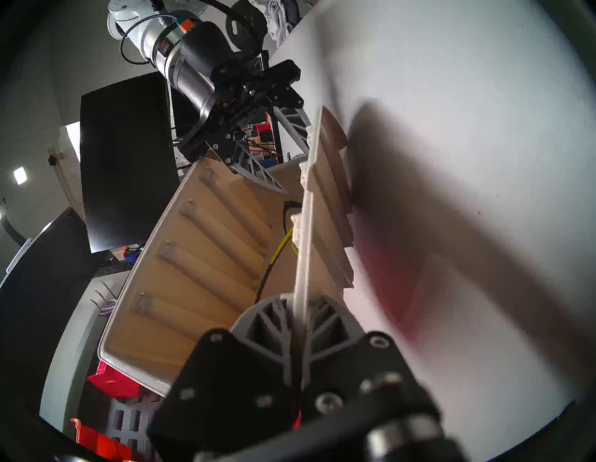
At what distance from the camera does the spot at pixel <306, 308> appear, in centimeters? 9.8 centimeters.
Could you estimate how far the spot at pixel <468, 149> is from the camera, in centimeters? 9.5 centimeters.
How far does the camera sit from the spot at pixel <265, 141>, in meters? 1.081 meters.
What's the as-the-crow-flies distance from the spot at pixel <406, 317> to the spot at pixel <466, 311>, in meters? 0.077 meters.
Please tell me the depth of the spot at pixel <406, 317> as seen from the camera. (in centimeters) 18.8 centimeters.
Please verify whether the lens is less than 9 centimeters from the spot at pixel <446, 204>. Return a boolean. False
